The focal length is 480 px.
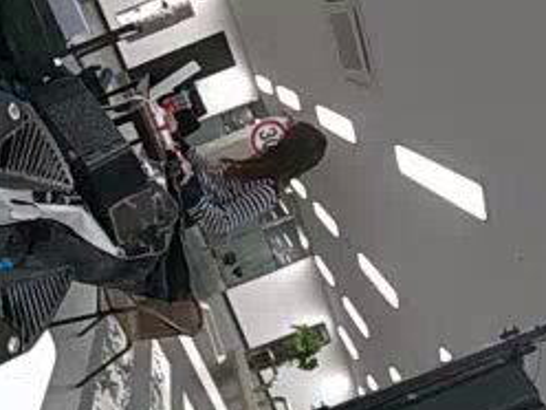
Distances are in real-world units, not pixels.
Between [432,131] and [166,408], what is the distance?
3037 millimetres

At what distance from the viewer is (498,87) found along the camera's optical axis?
9.450 ft

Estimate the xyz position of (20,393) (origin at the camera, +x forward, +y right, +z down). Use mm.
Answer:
(600, -340, 254)

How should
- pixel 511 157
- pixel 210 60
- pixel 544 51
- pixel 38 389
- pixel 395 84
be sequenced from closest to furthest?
pixel 38 389, pixel 544 51, pixel 511 157, pixel 395 84, pixel 210 60

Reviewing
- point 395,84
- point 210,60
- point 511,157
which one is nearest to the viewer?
point 511,157

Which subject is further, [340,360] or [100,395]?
[340,360]

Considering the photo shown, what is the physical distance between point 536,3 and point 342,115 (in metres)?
2.943

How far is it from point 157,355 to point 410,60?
320.9cm

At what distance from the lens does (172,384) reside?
4.292m

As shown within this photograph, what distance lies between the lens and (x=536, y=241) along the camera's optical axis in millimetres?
3028

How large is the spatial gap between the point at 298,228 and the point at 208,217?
4.382 meters

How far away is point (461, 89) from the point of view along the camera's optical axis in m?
3.232

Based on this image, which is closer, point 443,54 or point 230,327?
point 443,54

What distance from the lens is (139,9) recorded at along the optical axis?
5596 millimetres

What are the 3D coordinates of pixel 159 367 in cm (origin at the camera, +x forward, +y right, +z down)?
(409.9, -100.9, 143.7)

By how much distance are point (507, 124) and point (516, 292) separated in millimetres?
1219

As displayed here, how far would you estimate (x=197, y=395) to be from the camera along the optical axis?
5.072m

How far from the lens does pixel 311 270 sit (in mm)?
6312

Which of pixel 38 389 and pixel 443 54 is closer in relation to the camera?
pixel 38 389

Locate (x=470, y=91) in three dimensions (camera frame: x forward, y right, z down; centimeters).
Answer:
(314.0, 121.2, -70.3)

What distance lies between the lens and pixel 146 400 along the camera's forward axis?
11.136ft

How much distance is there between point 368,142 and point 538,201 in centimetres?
224.0

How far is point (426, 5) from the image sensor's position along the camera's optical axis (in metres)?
3.270
